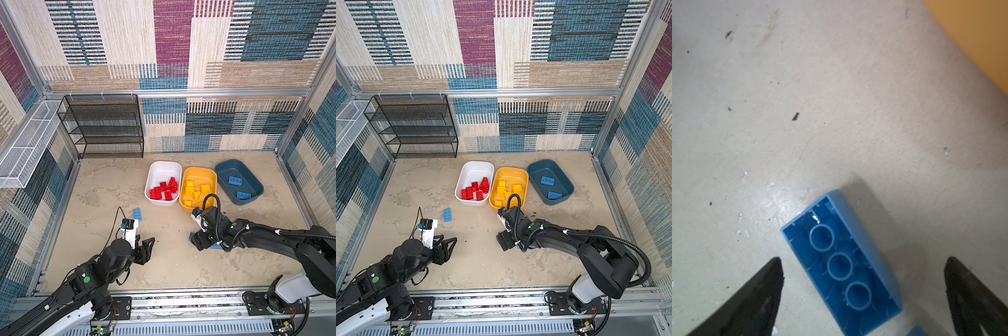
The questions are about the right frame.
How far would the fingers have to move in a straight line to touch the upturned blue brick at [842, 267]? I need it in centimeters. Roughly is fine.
1
